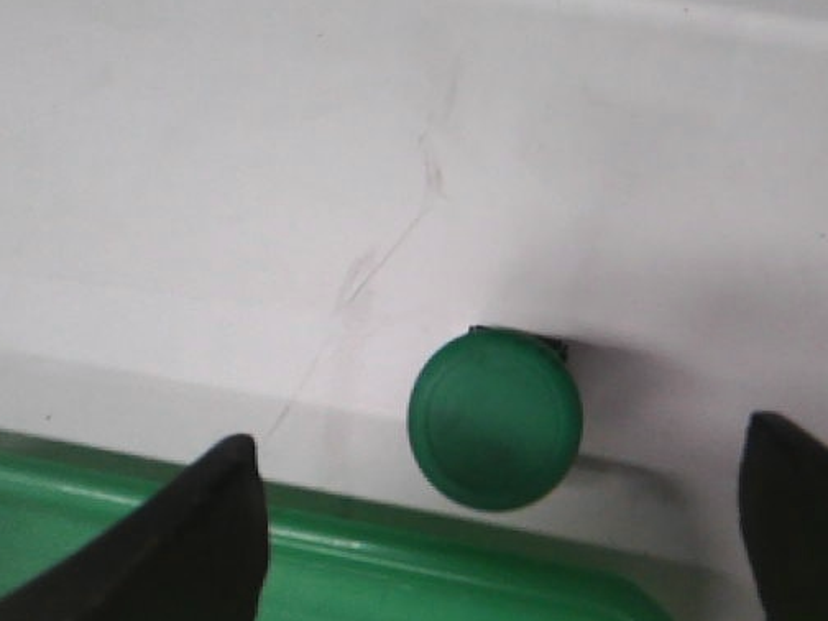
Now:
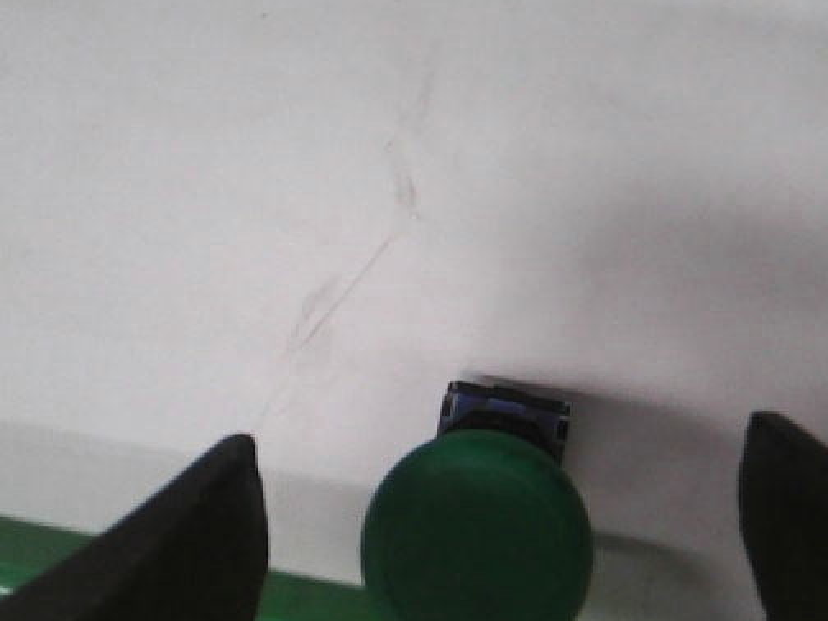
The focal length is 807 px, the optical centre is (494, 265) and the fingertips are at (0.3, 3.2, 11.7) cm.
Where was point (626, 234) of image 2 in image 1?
[616, 211]
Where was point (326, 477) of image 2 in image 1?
[366, 412]
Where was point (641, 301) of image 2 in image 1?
[628, 266]
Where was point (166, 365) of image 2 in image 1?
[235, 320]
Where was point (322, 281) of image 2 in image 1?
[364, 251]
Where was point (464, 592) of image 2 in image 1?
[485, 446]
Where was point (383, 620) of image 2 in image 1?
[425, 468]
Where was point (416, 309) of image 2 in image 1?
[441, 272]
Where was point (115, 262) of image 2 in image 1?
[192, 237]
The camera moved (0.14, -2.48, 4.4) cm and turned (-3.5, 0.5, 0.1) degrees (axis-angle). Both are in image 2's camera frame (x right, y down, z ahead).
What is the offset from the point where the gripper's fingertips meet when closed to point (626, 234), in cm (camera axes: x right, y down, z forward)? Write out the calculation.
Same point in image 1: (616, 211)
Lens distortion: small
Corrected for the turn = (616, 211) rotated by (3.5, -0.5, -0.1) degrees = (609, 161)
Shift in y = 161 − 234 = -73 px
Pixels from centre = 161 − 265 = -104 px
Depth = (focal length × move down − pixels from centre × move ahead) / shift = (807 × (-2.48) − (-104) × 4.4) / (-73) = (-2001.36 − (-457.6)) / (-73) = -1543.76 / (-73) = 21.1 cm
Right of the camera = (x − centre x) × depth / focal length = (626 − 494) × 21.1 / 807 = 3.5 cm
Down from the camera = (y − centre y) × depth / focal length = (234 − 265) × 21.1 / 807 = -0.8 cm
From the fingertips = (right, down, depth) − fingertips = (3.5, -0.8, 21.1) − (0.3, 3.2, 11.7) = (3.2, -4.0, 9.4) cm
Would the fingertips close on that exact spot? no
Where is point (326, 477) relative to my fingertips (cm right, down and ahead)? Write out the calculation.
Same point in image 1: (366, 412)
Lens distortion: small
Corrected for the turn = (366, 412) rotated by (3.5, -0.5, -0.1) degrees = (360, 362)
Shift in y = 362 − 477 = -115 px
Pixels from centre = 362 − 265 = 97 px
Depth = (focal length × move down − pixels from centre × move ahead) / shift = (807 × (-2.48) − 97 × 4.4) / (-115) = (-2001.36 − 426.8) / (-115) = -2428.16 / (-115) = 21.1 cm
Right of the camera = (x − centre x) × depth / focal length = (326 − 494) × 21.1 / 807 = -4.4 cm
Down from the camera = (y − centre y) × depth / focal length = (477 − 265) × 21.1 / 807 = 5.5 cm
From the fingertips = (right, down, depth) − fingertips = (-4.4, 5.5, 21.1) − (0.3, 3.2, 11.7) = (-4.7, 2.3, 9.4) cm
Would the fingertips close on that exact spot? no
